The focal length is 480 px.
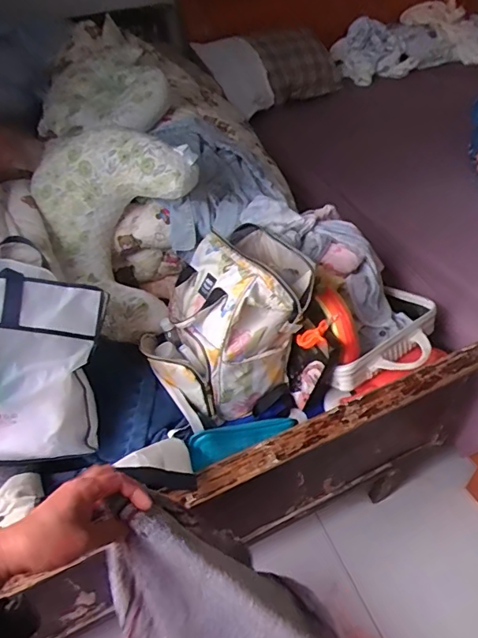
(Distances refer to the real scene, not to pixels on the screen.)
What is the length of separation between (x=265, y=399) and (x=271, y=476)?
0.520ft

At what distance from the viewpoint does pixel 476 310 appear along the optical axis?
47.93 inches

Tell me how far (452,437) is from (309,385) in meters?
0.520

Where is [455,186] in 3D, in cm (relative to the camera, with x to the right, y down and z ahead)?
(70.3, -42.9, 156.7)

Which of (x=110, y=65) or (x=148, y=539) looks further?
(x=110, y=65)

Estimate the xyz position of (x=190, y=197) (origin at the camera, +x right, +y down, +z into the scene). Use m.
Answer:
(-0.121, -0.301, 1.201)

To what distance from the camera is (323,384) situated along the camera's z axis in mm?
1015

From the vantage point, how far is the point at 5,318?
0.833m

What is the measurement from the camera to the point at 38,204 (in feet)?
3.856

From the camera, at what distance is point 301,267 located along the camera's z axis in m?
1.027

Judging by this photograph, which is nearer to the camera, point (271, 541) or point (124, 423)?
point (124, 423)

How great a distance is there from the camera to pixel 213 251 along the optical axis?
1.044 meters

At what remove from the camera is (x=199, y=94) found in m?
1.579

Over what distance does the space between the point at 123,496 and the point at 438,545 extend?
1245 millimetres

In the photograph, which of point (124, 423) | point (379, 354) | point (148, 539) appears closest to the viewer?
point (148, 539)

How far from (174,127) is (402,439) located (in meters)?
1.022

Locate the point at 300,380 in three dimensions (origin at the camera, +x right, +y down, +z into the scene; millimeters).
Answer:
(134, 134, 1048)

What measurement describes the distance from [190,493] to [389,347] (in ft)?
1.747

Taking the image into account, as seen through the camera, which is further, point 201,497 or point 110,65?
point 110,65

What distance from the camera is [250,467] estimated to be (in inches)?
34.54

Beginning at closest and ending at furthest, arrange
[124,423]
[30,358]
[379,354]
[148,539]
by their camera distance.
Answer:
[148,539] → [30,358] → [124,423] → [379,354]

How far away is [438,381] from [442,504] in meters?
0.632

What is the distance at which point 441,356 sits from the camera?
1049 millimetres
